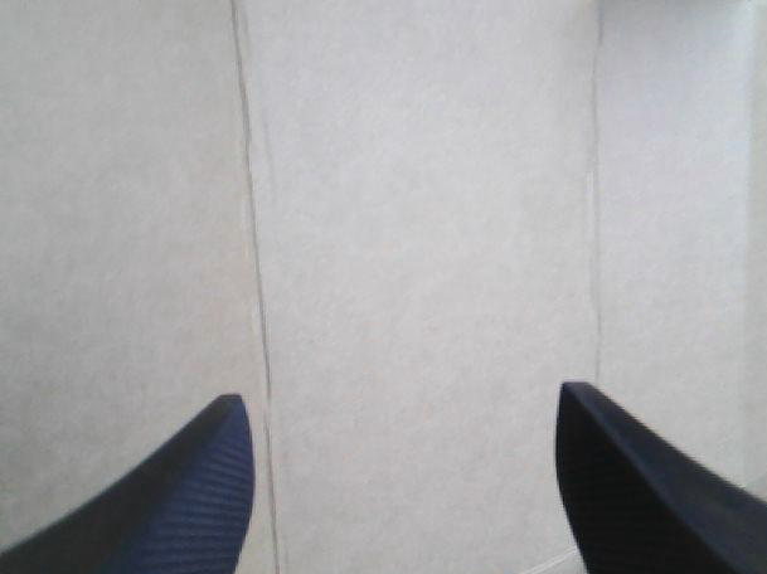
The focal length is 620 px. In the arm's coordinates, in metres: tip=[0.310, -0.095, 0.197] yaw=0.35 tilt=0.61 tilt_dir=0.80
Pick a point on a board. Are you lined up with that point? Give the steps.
Board: at (416, 188)
Going straight down, the gripper lands at: (212, 330)
Offset right in the image ≈ 0.091 m
Offset up in the image ≈ 0.052 m
Image right, in the arm's axes = (cos(yaw), sin(yaw)) = (cos(0.35), sin(0.35)) = (0.939, 0.343)
Image up, in the arm's axes = (-sin(yaw), cos(yaw)) = (-0.343, 0.939)
Move = offset right * image right + offset up * image up = 0.091 * (0.939, 0.343) + 0.052 * (-0.343, 0.939) = (0.068, 0.080) m
Target = tip + move = (0.310, -0.095) + (0.068, 0.080) = (0.378, -0.015) m
Length of the move = sqrt(0.068^2 + 0.080^2) = 0.105 m
Lined up (within 0.02 m)? 0.105 >= 0.02, so no
